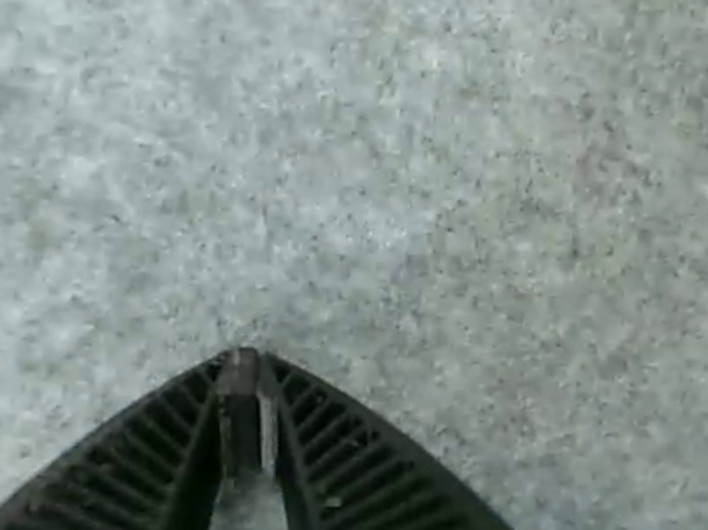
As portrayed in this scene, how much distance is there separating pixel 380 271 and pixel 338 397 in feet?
0.079

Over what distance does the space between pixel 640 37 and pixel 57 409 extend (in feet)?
0.355

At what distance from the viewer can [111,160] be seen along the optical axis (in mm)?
118

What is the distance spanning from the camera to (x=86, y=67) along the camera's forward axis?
0.380 ft

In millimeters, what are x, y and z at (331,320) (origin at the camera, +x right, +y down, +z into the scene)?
(-4, 9, 125)

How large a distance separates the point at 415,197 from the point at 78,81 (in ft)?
0.179

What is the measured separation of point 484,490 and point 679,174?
0.060 metres

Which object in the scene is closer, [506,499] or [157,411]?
[157,411]

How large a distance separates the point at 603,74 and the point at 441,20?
0.028m

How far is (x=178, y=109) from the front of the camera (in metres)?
0.119

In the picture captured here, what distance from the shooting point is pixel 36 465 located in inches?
4.70

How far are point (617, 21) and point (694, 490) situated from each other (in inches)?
3.03

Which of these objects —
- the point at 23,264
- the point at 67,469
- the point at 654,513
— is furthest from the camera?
the point at 654,513

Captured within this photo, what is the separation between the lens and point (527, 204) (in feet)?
0.425

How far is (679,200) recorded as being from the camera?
0.440ft

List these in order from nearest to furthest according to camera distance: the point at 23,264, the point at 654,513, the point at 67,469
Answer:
the point at 67,469 < the point at 23,264 < the point at 654,513

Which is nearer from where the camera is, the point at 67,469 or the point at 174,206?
the point at 67,469

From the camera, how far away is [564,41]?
0.129 meters

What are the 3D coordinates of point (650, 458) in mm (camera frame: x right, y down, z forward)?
(48, 31, 136)

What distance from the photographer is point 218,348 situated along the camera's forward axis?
123 mm

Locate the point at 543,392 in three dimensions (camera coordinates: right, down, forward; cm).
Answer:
(3.0, 2.0, 13.2)

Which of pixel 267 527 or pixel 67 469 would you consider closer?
pixel 67 469

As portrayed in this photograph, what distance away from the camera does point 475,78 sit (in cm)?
12.7
